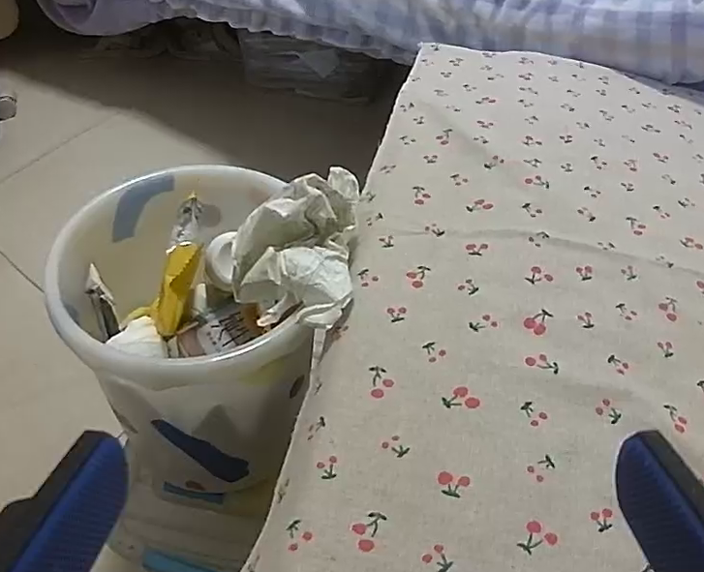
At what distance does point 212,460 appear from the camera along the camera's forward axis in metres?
0.393

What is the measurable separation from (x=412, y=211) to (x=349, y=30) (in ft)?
1.491

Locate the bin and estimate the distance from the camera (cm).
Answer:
(192, 332), 35.0 cm

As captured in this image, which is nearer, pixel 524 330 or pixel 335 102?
pixel 524 330

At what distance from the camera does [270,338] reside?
31.4cm

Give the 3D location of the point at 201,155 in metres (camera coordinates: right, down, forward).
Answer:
(-0.259, -0.224, 0.987)

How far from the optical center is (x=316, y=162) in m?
0.976

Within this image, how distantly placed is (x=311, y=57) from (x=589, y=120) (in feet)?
2.385

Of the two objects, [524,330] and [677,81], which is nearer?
[524,330]

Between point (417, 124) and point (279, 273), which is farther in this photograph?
point (417, 124)

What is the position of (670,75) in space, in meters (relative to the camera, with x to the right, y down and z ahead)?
(0.327, -0.216, 0.523)

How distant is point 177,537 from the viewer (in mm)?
407

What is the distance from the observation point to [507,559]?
214 millimetres

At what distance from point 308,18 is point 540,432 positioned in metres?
0.676

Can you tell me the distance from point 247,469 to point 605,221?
12.02 inches

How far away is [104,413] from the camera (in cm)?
62.1

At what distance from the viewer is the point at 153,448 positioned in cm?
39.5

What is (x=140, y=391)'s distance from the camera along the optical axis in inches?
12.91
